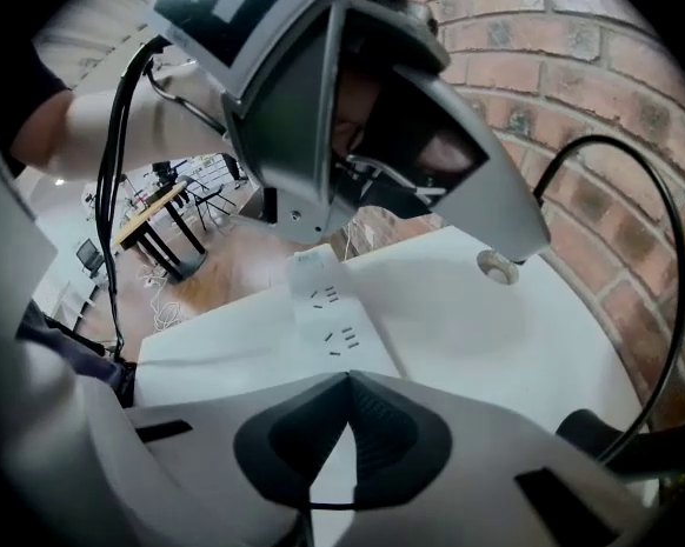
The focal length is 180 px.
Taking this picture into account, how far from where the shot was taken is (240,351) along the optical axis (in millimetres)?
157

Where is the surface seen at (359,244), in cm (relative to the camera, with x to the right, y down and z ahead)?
(10.3, -18.0, 106.9)

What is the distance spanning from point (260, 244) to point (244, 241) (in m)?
0.242

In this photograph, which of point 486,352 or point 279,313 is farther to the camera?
point 279,313

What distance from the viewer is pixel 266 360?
5.81 inches

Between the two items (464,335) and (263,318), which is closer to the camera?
(464,335)

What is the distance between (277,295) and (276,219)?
0.356ft

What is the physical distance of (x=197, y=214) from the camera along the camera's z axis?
254.2 centimetres

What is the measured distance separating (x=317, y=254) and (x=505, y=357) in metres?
0.204

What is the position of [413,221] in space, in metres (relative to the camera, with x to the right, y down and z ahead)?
(0.198, -0.147, 0.467)

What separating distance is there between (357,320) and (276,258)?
1404 millimetres

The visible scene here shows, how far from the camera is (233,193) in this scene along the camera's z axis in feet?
9.076

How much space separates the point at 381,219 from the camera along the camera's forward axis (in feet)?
2.149

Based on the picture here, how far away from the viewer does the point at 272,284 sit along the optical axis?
1235 mm

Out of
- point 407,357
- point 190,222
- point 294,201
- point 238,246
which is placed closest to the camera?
point 294,201

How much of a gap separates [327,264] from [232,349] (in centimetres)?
13.4

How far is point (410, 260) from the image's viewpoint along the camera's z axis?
198 millimetres

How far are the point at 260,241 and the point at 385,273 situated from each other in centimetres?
166.9

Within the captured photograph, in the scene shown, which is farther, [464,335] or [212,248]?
[212,248]

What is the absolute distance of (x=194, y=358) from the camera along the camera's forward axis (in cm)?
15.7

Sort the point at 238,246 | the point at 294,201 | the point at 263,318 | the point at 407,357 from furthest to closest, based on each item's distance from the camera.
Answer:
the point at 238,246
the point at 263,318
the point at 407,357
the point at 294,201

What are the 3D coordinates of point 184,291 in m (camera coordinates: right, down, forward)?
(-1.480, 0.151, 1.349)

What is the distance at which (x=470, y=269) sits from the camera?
0.578 ft
